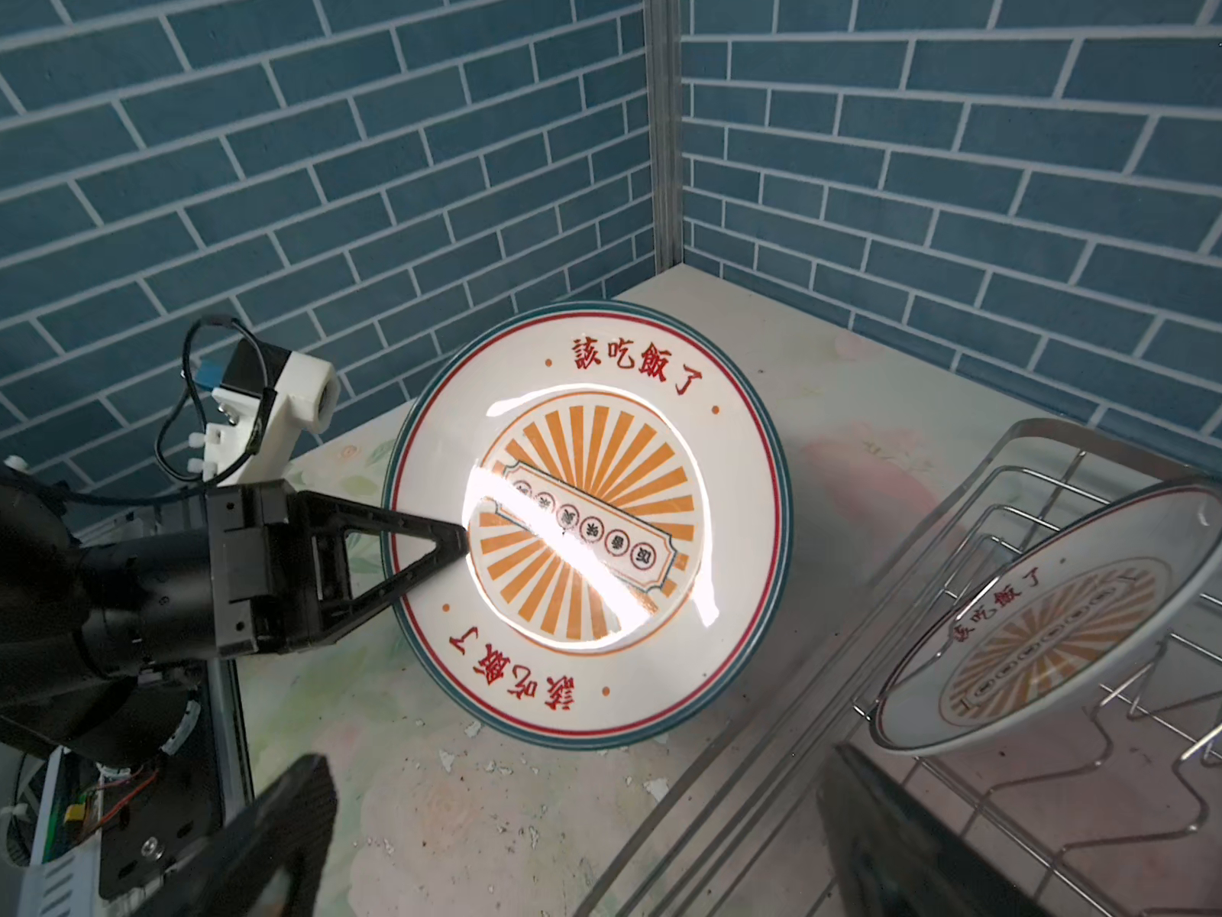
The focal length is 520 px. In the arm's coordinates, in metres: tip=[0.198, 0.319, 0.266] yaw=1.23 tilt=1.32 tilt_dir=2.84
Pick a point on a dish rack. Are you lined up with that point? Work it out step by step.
Dish rack: at (1118, 804)
Going straight down, the gripper lands: below the picture
Offset right in the picture ≈ 0.265 m
Offset up in the picture ≈ 0.060 m
Picture right, in the arm's axes = (cos(yaw), sin(yaw)) = (cos(1.23), sin(1.23)) = (0.334, 0.942)
Picture up, in the arm's axes = (-sin(yaw), cos(yaw)) = (-0.942, 0.334)
Move = offset right × picture right + offset up × picture up = 0.265 × (0.334, 0.942) + 0.060 × (-0.942, 0.334) = (0.032, 0.270) m
Goal = tip + move = (0.198, 0.319) + (0.032, 0.270) = (0.230, 0.589) m
Distance to move = √(0.032² + 0.270²) = 0.272 m
Lined up (within 0.02 m)? 0.272 ≥ 0.02, so no
